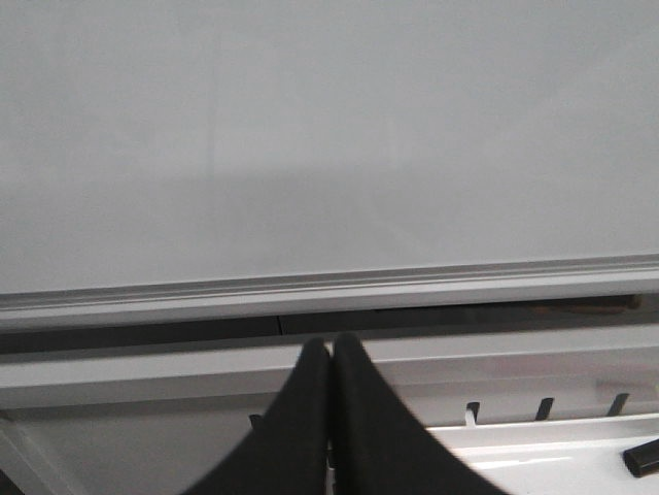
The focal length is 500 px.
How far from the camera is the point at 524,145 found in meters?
0.185

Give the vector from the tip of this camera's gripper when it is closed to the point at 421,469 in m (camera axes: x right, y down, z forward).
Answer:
(0.011, -0.002, -0.052)

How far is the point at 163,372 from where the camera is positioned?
24.1cm

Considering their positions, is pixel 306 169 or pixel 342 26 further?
pixel 306 169

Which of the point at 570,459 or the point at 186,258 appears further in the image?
the point at 570,459

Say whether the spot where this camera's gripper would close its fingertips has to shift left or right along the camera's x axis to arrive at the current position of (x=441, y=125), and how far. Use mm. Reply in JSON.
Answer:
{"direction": "right", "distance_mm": 37}

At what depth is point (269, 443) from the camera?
0.073 metres

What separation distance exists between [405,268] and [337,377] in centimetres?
12.1

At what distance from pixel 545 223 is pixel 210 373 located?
0.541ft

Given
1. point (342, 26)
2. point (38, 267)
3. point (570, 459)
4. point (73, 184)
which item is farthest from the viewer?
point (570, 459)

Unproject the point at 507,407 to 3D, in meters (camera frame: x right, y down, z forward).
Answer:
(0.098, 0.096, 0.286)

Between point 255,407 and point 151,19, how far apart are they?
200mm

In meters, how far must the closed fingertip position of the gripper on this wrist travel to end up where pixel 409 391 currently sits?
0.168

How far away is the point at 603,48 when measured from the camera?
0.163m

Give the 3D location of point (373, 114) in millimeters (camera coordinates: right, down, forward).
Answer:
(14, -42, 175)

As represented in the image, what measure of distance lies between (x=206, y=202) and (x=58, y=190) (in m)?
0.052

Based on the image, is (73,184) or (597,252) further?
(597,252)

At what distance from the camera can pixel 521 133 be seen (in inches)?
7.15

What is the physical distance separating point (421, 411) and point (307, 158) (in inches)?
6.77

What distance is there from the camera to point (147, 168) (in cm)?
18.1

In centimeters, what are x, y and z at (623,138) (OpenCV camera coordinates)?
(10.6, -3.6, 18.6)

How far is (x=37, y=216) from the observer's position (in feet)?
0.623

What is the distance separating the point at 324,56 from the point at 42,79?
8.9cm

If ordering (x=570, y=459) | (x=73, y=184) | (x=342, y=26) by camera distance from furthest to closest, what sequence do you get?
(x=570, y=459) > (x=73, y=184) > (x=342, y=26)

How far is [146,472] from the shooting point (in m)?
0.310

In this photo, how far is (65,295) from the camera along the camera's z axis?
21.2 centimetres

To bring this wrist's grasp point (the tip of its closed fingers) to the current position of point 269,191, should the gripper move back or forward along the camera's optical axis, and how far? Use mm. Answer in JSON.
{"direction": "forward", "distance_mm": 71}
